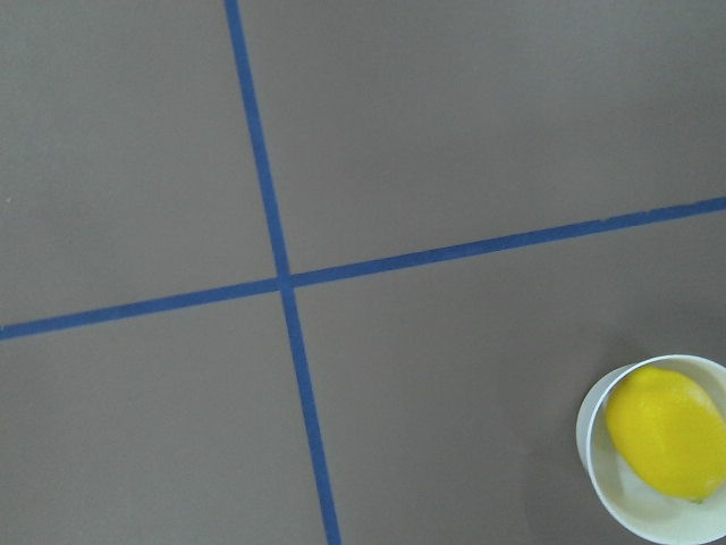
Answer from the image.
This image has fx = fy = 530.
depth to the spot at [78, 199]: 377 millimeters
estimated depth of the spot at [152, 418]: 371 millimeters
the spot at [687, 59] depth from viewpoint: 383 millimeters
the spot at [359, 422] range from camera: 372 millimeters
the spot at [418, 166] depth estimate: 380 millimeters
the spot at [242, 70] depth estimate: 381 millimeters
